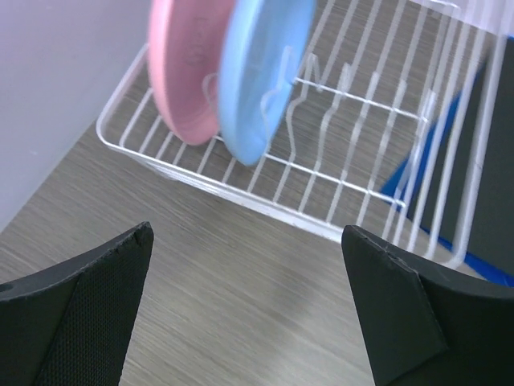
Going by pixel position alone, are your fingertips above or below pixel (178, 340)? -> above
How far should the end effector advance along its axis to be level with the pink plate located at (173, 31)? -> 0.157 m
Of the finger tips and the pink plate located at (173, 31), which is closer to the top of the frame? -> the pink plate located at (173, 31)
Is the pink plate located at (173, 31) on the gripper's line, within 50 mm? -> no
